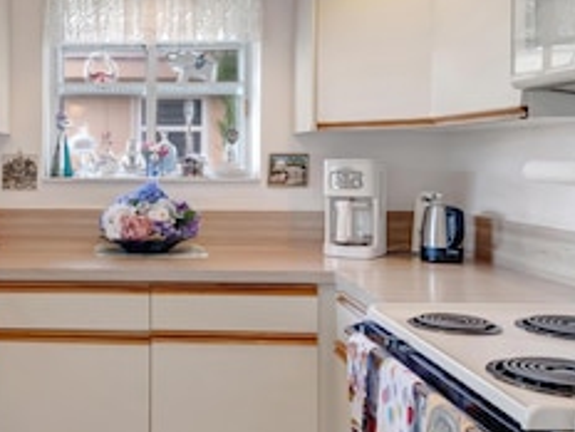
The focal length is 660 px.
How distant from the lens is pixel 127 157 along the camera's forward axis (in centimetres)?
282

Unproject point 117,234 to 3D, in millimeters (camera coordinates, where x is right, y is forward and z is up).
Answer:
(-630, 2388, -70)

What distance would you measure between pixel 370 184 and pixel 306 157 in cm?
39

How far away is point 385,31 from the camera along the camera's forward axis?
7.75ft

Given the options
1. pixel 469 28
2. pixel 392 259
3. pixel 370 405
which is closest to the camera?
pixel 370 405

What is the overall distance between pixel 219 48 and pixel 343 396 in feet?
4.89

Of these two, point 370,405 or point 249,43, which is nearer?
point 370,405

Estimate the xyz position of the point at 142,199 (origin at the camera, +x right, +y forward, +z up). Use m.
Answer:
(-0.55, 2.43, 0.06)

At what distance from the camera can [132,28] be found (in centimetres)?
268

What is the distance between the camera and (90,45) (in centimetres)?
271

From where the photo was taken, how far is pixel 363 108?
96.0 inches

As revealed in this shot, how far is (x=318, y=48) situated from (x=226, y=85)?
0.54 m

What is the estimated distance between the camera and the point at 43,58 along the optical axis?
258cm

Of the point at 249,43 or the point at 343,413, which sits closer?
the point at 343,413

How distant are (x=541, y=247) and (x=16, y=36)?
80.1 inches

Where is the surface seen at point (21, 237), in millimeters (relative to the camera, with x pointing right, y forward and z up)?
(-1113, 2610, -97)

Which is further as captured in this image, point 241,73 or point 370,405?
point 241,73

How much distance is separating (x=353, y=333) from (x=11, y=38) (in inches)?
69.7

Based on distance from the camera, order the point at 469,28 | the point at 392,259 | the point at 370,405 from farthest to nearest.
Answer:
the point at 392,259 → the point at 469,28 → the point at 370,405

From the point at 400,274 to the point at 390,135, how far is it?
2.58 feet

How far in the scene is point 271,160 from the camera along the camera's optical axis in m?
2.84

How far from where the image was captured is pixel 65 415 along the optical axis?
2.12 metres

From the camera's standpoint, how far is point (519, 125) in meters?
2.40
